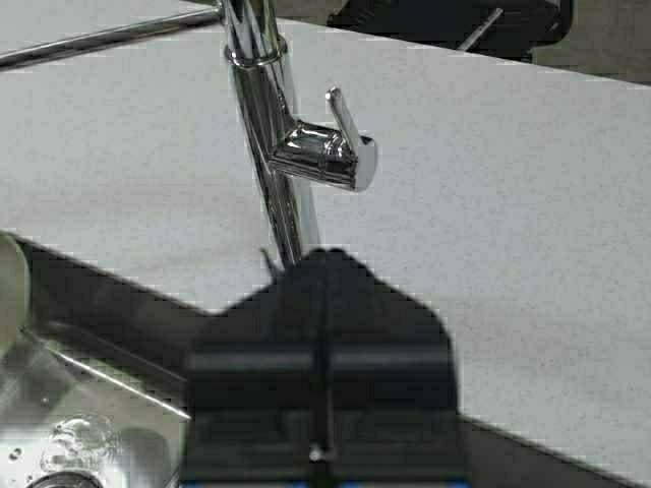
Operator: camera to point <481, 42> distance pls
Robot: Point <481, 42> sits about 1.425 m away.
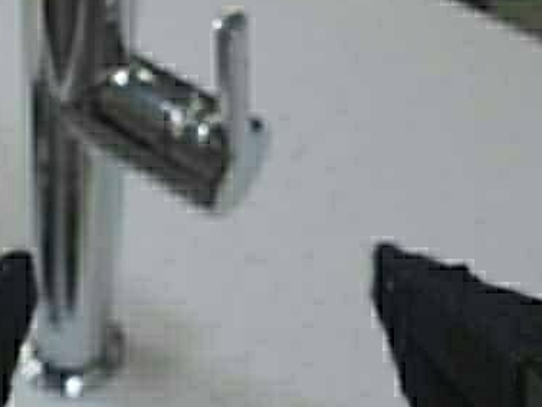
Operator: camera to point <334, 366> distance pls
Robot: Point <334, 366> sits about 0.470 m away.
